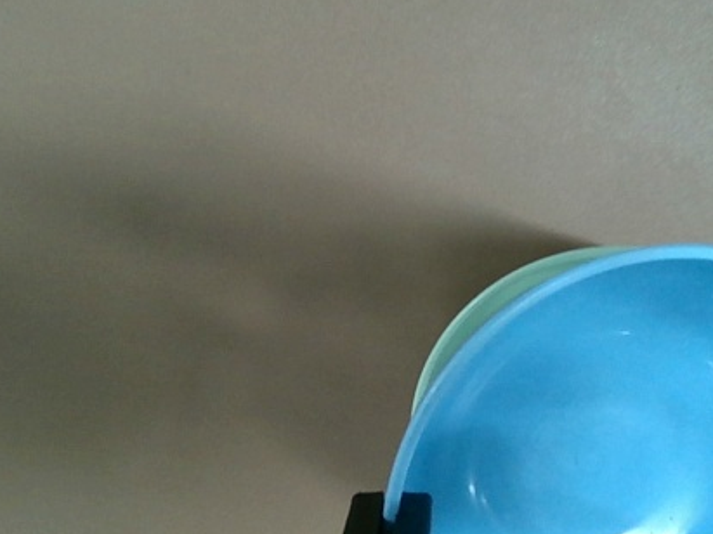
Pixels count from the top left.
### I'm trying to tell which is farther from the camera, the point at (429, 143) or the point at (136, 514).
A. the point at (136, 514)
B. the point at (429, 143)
A.

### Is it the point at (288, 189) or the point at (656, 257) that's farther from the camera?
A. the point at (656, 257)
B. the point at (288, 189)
B.

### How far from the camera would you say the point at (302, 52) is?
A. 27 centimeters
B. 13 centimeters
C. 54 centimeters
A.

